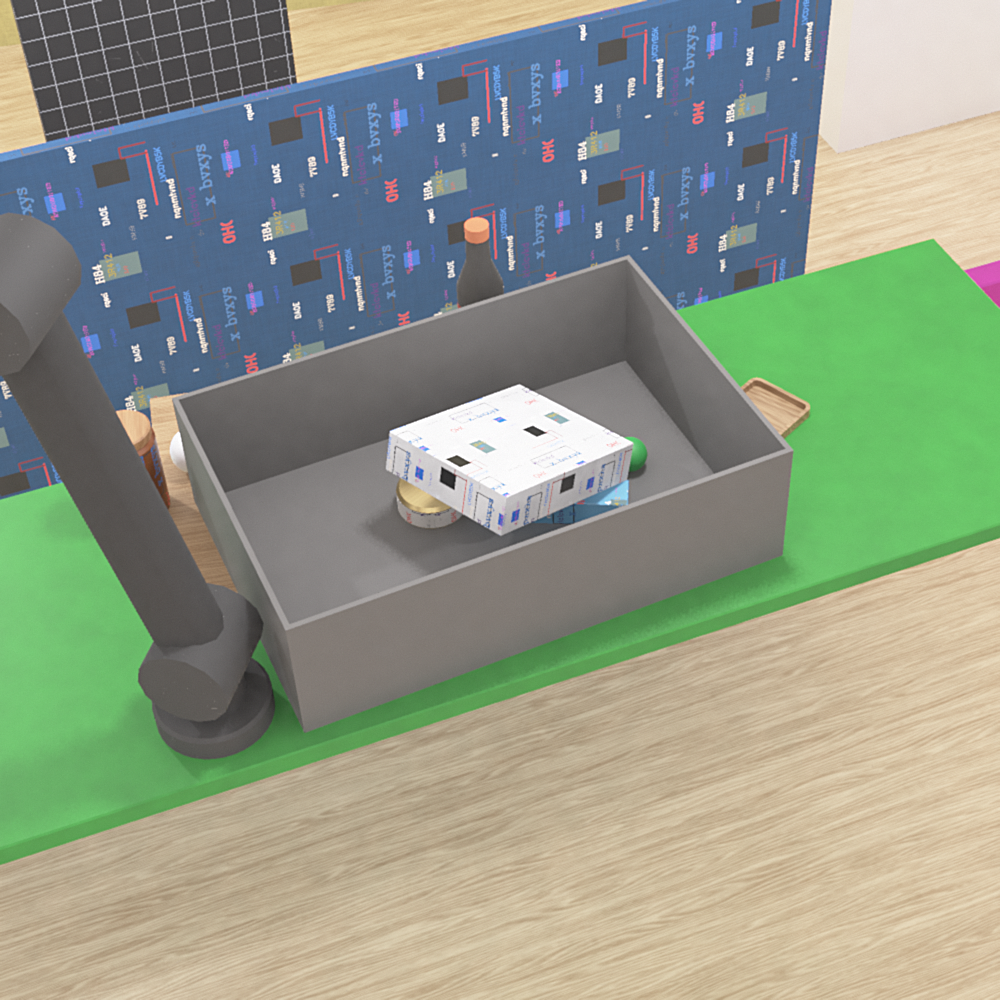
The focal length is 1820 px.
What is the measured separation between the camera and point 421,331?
87.13 inches

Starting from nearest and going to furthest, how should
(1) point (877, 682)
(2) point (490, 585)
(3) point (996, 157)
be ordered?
(2) point (490, 585)
(1) point (877, 682)
(3) point (996, 157)

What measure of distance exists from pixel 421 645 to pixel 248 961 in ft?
3.466

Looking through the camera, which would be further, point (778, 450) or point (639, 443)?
point (639, 443)

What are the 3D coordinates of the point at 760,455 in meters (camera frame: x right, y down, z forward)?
(0.300, -0.051, 2.094)

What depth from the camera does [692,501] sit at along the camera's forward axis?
2.006 metres

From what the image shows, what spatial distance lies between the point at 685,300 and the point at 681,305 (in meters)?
0.011

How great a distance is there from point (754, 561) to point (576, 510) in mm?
219

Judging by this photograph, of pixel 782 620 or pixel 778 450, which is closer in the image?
pixel 778 450

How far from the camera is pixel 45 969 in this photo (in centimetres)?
281.8

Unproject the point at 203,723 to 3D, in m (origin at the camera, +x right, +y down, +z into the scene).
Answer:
(-0.319, 0.240, 1.954)

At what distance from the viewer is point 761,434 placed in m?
2.073

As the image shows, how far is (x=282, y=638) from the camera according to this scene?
1.904 m

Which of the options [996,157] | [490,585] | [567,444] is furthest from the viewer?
[996,157]

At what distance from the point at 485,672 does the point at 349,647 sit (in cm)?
18.6

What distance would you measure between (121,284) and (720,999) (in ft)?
4.513

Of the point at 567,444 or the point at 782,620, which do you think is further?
the point at 782,620

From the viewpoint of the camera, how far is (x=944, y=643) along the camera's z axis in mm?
3213

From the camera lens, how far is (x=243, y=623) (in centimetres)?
192.5

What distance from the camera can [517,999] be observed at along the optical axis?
275.0 cm

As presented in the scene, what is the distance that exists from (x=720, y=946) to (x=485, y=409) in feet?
3.502

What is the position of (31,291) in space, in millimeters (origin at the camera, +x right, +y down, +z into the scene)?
(-410, -182, 1590)

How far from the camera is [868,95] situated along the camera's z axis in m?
4.197
